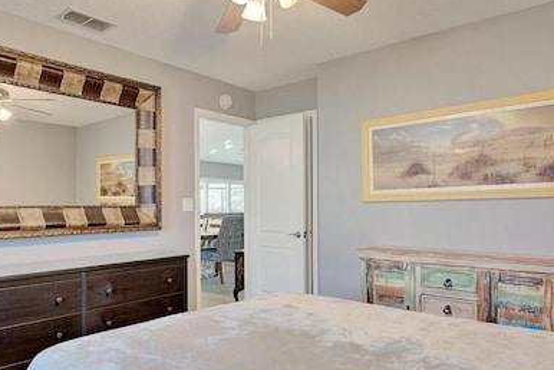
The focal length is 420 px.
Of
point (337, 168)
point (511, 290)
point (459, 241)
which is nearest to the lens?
point (511, 290)

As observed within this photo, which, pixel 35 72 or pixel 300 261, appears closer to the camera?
pixel 35 72

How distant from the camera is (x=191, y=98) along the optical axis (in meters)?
3.92

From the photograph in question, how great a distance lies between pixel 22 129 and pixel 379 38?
8.81 ft

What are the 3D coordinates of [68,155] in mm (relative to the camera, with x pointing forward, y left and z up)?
(2969, 1531, 215)

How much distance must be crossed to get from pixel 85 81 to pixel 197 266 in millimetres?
1842

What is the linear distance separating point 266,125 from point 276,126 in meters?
0.14

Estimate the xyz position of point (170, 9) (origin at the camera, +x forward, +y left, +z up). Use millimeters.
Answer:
(2704, 690, 1116)

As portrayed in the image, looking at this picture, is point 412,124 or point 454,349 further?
point 412,124

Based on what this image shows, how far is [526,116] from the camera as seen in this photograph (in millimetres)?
3001

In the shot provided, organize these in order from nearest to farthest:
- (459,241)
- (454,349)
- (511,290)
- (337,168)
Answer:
(454,349) → (511,290) → (459,241) → (337,168)

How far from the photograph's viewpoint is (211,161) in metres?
11.0

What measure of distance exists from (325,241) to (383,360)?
8.32 feet

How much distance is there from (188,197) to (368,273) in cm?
170

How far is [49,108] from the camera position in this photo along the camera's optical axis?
2874 mm

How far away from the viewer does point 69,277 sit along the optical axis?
2428 millimetres

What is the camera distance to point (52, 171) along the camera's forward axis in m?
2.86

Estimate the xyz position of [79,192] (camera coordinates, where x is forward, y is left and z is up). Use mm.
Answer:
(3007, 1467, -59)

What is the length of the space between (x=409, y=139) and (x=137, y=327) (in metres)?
2.58

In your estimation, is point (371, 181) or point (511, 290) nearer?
point (511, 290)

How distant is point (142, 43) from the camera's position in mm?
3225

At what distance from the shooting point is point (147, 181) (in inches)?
135

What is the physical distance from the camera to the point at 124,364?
122cm
